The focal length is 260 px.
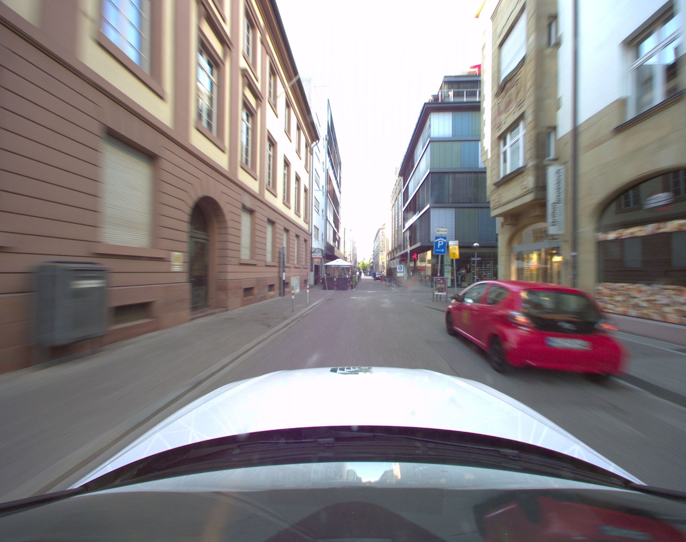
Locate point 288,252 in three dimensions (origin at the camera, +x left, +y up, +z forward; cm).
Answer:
(388, 108, 1688)

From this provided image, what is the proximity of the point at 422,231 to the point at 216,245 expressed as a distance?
73.9 ft

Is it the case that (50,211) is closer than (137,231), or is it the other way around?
(50,211)

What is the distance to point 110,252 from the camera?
15.7 ft

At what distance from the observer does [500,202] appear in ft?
35.5

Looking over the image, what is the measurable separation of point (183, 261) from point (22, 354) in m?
3.53

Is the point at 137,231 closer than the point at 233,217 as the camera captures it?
Yes

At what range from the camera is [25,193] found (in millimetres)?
3607

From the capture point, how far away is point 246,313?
8733mm

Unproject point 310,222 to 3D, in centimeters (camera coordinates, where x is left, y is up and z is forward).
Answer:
(340, 424, 2343)

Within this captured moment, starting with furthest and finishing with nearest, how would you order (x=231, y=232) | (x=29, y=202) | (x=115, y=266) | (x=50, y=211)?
(x=231, y=232)
(x=115, y=266)
(x=50, y=211)
(x=29, y=202)

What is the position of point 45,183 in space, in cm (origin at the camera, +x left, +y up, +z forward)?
(456, 129, 388)

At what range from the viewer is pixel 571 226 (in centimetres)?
805

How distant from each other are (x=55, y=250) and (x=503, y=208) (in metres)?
13.1

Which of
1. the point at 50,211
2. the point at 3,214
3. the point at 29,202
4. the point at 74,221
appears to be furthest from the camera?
the point at 74,221

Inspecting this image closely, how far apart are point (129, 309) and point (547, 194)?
11894 millimetres

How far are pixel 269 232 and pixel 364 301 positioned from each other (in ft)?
20.4

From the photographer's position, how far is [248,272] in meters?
10.8

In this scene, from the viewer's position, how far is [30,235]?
12.1ft

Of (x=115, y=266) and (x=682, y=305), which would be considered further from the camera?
(x=682, y=305)

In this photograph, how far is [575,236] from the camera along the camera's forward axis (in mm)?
7809

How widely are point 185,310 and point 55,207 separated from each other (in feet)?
11.7

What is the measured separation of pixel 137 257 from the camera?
17.8ft
